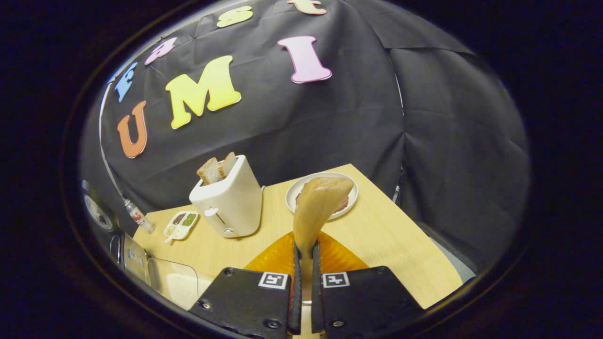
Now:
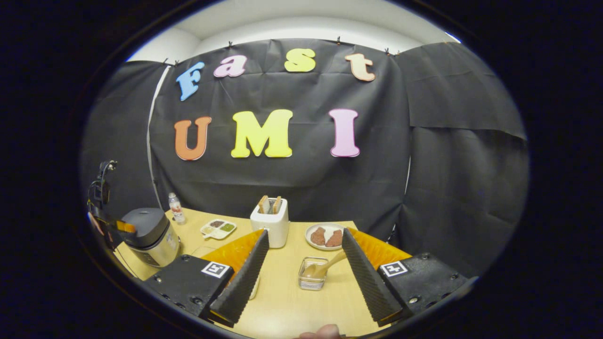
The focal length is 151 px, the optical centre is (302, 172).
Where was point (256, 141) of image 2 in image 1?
[195, 100]
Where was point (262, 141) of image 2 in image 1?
[201, 97]
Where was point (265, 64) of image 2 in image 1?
[195, 33]
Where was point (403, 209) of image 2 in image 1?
[408, 139]
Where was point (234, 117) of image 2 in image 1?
[167, 87]
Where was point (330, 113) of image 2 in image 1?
[280, 42]
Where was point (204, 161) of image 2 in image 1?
[151, 149]
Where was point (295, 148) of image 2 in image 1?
[243, 89]
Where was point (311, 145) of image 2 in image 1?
[263, 79]
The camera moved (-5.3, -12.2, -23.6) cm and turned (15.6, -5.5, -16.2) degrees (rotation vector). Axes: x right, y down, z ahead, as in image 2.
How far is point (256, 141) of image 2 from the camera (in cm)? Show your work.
Match in image 1: (195, 100)
Lens distortion: too large to triangulate
Depth by eye ≈ 82.7 cm
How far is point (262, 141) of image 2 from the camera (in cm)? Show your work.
Match in image 1: (201, 97)
Lens distortion: too large to triangulate
Depth by eye ≈ 82.8 cm
